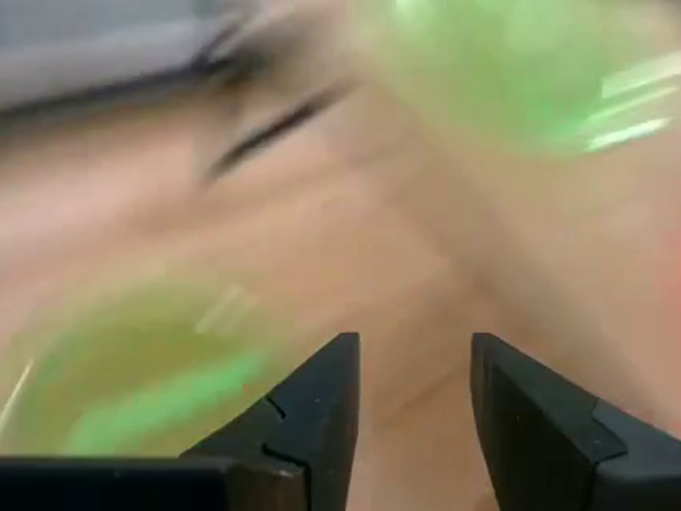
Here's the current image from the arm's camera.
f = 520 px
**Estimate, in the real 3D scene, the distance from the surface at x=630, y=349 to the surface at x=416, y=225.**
Roughly 19 centimeters in a straight line.

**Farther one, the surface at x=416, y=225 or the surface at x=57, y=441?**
The surface at x=416, y=225, I'd say.

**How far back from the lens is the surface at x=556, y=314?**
I'd say 37 centimeters.

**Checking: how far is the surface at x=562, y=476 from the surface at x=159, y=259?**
Somewhere around 28 centimeters.

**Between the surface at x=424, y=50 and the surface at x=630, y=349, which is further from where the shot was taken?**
Looks like the surface at x=424, y=50.

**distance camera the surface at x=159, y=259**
I'd say 31 centimeters.

